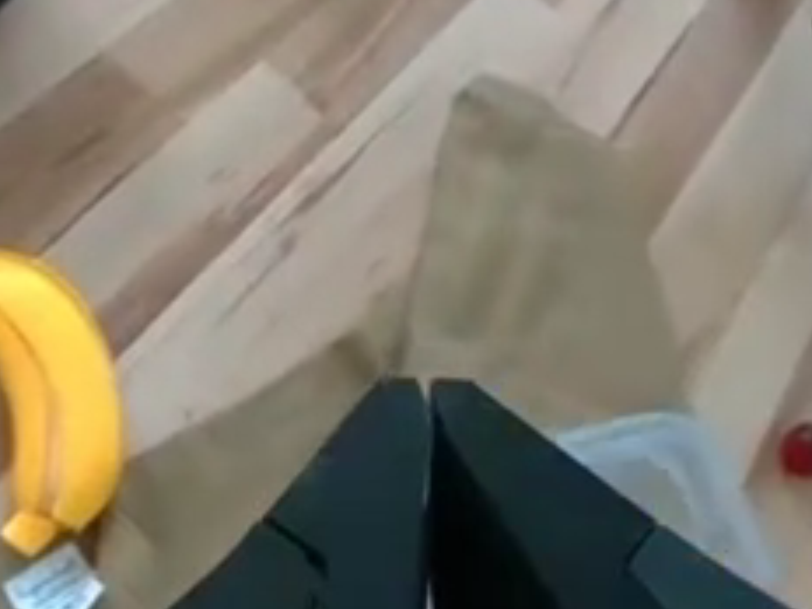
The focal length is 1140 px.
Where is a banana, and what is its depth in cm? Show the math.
Location: (26, 313)
Edges: (10, 252), (77, 531)
Apparent span = sqrt((77 - 10)**2 + (531 - 252)**2) = 287 px
Physical span ~ 9.0 cm
Distance = focal length * physical span / apparent span = 1140 * 9.0 / 287 = 35.7 cm
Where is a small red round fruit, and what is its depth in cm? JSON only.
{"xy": [803, 446], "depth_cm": 48.0}
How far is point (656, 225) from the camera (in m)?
0.520
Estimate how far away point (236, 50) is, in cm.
46.7
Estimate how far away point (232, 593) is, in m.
0.065
